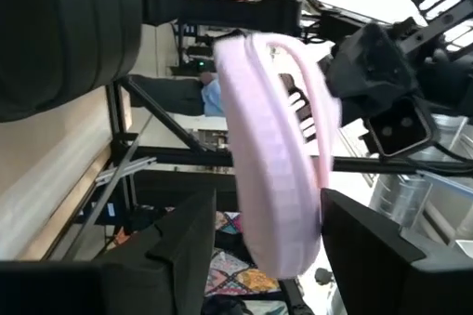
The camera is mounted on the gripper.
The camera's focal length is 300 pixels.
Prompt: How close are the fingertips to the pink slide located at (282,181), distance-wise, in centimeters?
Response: 1.6

